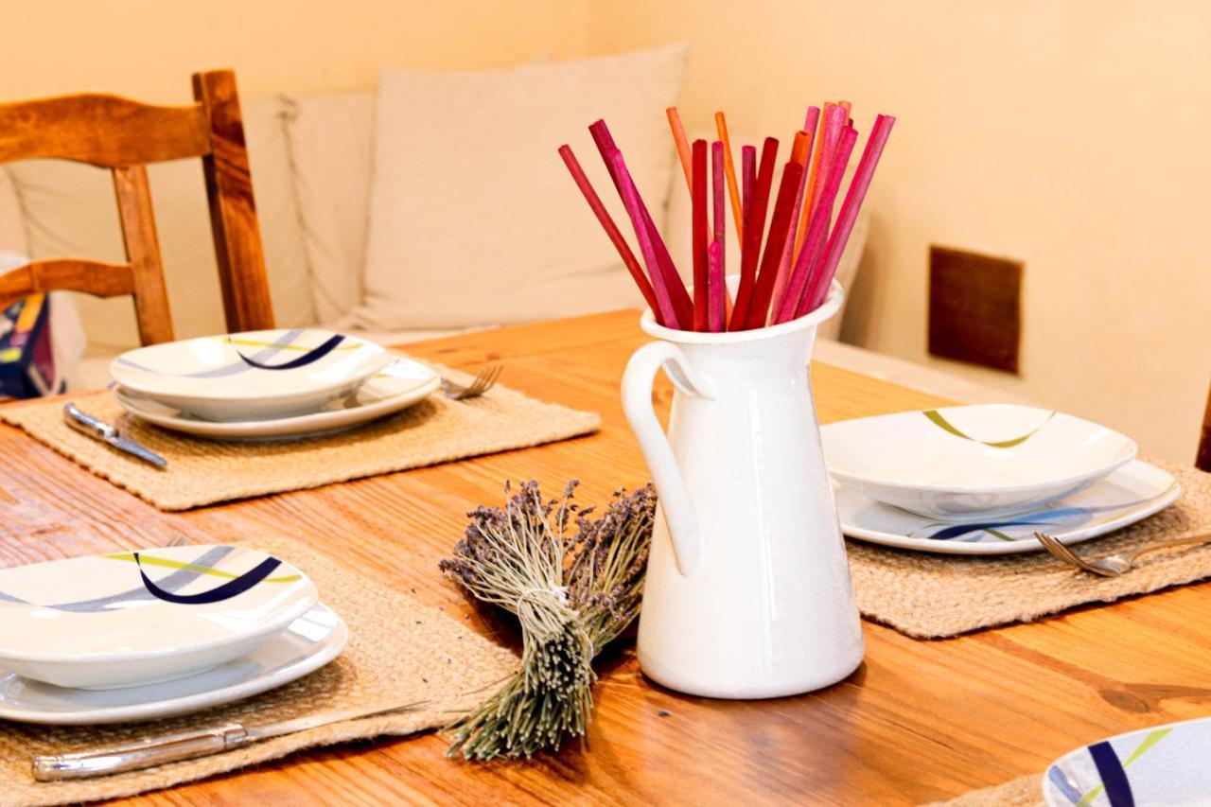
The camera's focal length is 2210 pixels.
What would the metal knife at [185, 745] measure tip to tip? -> 0.8ft
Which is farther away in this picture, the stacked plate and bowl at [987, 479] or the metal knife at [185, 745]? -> the stacked plate and bowl
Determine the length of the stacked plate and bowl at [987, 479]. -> 0.9ft
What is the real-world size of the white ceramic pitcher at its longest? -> 0.8ft
